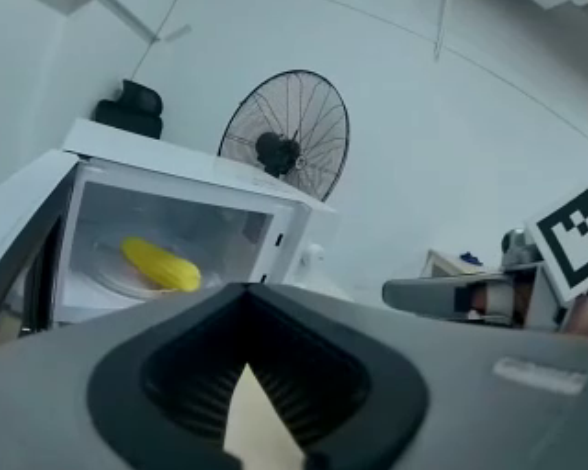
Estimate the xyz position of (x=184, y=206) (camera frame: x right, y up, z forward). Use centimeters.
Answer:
(-25.6, 5.9, 62.2)

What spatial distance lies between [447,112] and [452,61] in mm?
372

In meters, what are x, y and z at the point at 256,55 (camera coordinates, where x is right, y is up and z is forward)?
(-0.202, 1.085, 1.441)

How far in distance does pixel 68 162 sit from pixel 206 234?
39.7cm

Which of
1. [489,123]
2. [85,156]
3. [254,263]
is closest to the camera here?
[85,156]

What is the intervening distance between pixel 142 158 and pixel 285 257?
11.05 inches

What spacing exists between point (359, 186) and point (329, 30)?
1.026 metres

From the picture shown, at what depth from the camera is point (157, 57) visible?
1299 millimetres

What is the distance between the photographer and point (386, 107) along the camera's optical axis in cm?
164.2

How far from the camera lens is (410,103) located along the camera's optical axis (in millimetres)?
1654

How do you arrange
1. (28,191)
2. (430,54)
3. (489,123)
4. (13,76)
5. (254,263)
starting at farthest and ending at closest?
(489,123) > (430,54) > (13,76) > (254,263) > (28,191)

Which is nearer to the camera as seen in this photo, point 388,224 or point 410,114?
point 410,114

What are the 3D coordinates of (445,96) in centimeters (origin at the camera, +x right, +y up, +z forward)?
(107.8, 86.9, 166.7)

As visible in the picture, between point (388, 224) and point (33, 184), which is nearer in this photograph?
point (33, 184)

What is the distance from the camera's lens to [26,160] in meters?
0.861

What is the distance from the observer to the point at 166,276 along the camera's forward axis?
412 millimetres

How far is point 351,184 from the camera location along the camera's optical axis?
5.821 ft

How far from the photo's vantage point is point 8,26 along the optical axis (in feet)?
1.458

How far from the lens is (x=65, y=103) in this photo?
0.867 m

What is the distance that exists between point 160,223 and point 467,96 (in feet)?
6.891

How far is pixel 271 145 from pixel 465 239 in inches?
66.24

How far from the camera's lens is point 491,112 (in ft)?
5.732
